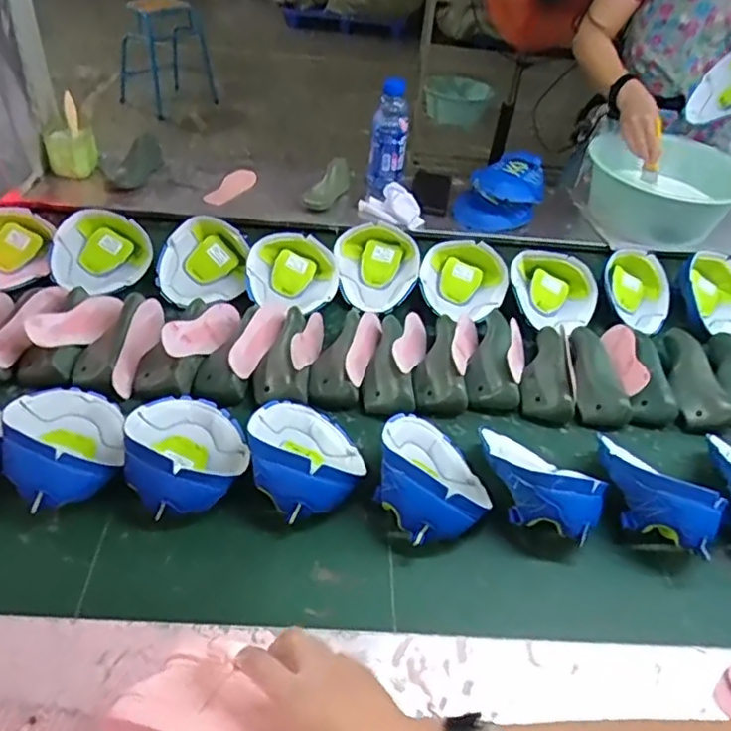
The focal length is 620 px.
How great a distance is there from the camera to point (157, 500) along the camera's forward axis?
25.59 inches

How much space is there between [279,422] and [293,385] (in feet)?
0.260

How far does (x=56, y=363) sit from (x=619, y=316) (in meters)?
0.879

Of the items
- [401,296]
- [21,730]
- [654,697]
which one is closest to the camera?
[21,730]

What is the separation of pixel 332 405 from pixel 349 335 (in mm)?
104

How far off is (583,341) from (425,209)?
0.448 meters

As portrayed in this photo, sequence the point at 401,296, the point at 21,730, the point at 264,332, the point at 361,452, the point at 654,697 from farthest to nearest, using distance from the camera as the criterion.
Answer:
the point at 401,296
the point at 264,332
the point at 361,452
the point at 654,697
the point at 21,730

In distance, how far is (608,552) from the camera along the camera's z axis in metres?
0.703

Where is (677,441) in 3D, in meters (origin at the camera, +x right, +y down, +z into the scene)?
(0.434, 0.106, 0.861)

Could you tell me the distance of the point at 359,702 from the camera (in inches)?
16.20

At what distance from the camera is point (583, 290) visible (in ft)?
3.509

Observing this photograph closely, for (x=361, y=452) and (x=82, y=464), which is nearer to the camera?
(x=82, y=464)

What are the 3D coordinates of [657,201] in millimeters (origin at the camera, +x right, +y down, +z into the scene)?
(574, -323, 1216)

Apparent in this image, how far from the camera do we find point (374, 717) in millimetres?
402

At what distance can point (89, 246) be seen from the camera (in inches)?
39.98

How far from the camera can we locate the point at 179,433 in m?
0.752

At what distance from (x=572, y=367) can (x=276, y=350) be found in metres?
0.426

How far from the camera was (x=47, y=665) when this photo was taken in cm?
52.9

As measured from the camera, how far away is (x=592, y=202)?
1.316 m

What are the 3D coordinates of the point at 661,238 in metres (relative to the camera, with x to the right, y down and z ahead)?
(0.639, -0.273, 1.335)

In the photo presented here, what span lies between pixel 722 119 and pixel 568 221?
42.9cm

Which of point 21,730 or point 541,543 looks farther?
point 541,543

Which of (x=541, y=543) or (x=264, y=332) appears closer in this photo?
(x=541, y=543)
